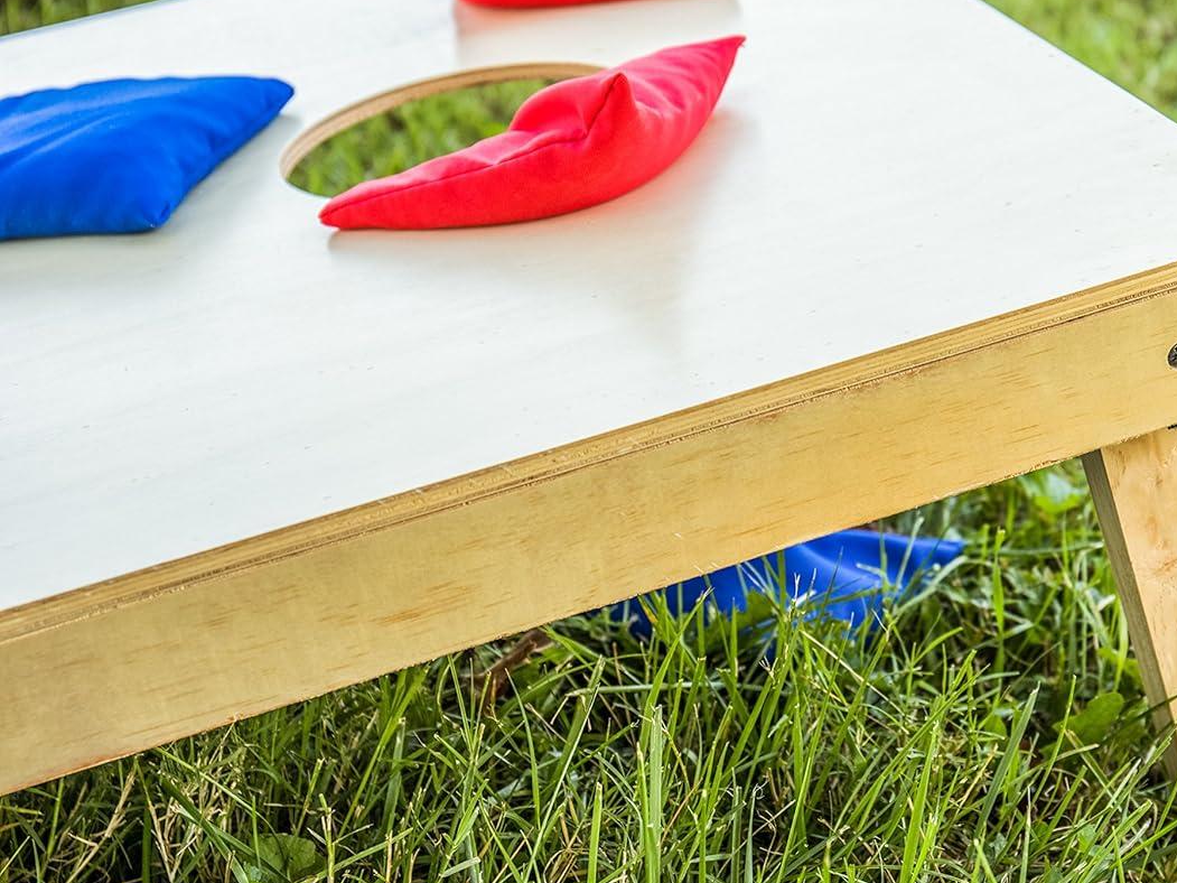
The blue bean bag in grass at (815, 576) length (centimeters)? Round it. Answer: 15 centimeters.
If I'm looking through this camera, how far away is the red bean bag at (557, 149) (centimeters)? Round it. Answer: 95 centimeters.
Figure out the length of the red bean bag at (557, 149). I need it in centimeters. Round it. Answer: 16 centimeters.
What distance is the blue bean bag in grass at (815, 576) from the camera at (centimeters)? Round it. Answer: 110 centimeters.
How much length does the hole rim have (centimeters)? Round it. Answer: 15 centimeters.
